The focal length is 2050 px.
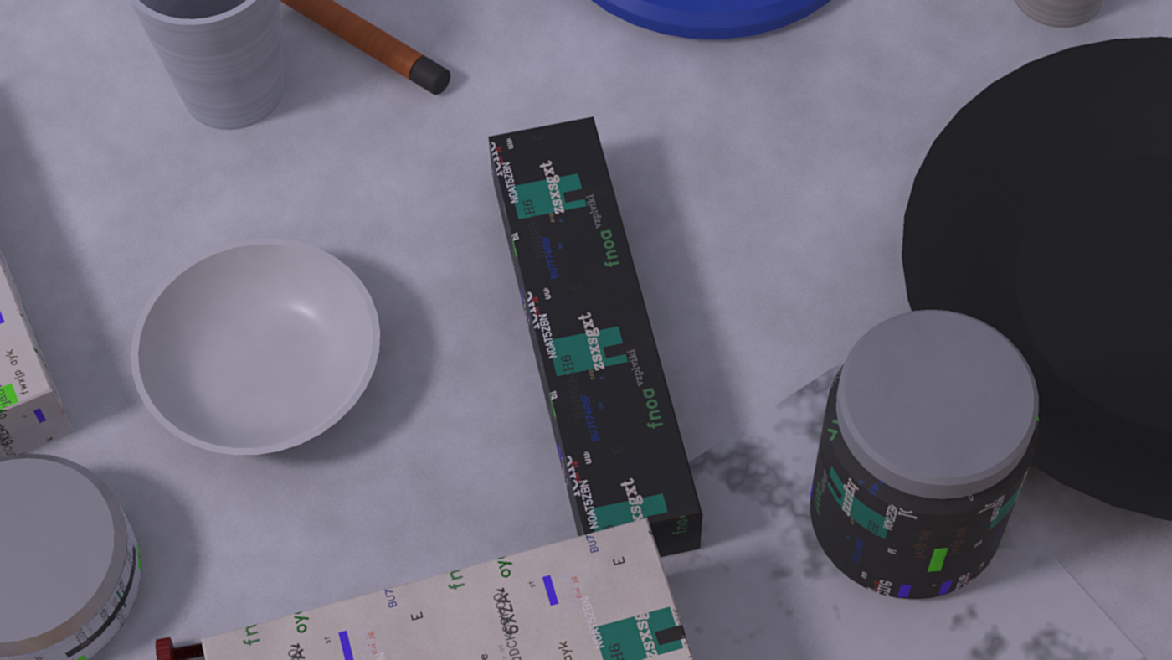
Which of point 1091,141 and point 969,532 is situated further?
point 1091,141

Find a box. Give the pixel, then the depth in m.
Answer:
(593, 336), 0.829 m

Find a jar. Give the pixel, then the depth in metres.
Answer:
[922,453], 0.722 metres

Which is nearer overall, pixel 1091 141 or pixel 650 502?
pixel 650 502

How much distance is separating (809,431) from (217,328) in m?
0.253

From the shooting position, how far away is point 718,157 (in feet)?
2.998

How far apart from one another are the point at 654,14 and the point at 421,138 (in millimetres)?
121

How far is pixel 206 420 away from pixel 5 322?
90 millimetres

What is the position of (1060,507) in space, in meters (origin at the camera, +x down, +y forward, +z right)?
(0.071, 0.826, 0.191)

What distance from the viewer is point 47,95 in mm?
938

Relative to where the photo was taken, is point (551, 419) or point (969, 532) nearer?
point (969, 532)

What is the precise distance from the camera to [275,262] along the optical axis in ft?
2.851

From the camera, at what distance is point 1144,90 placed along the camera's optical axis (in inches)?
35.80

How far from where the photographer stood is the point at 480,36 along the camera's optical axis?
95.0 cm

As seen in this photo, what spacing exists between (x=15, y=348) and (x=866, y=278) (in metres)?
0.357

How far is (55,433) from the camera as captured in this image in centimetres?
84.5

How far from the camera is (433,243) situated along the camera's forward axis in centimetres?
89.4

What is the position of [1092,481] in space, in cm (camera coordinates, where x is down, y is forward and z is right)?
(6.0, 80.7, 20.0)

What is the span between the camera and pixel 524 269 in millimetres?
846
